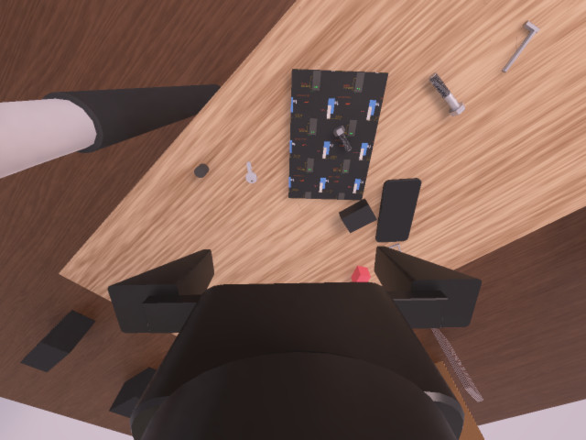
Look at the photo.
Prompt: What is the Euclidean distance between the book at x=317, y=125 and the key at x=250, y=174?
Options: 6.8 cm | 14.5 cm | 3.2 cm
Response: 14.5 cm

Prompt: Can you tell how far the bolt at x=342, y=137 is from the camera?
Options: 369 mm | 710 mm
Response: 369 mm

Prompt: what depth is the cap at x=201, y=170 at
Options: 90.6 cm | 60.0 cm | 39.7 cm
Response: 39.7 cm

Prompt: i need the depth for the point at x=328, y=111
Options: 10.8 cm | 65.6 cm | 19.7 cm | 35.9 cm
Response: 35.9 cm

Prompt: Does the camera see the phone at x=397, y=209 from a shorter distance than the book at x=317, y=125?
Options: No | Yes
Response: No

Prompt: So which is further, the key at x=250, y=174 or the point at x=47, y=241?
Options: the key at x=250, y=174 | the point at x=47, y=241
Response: the point at x=47, y=241

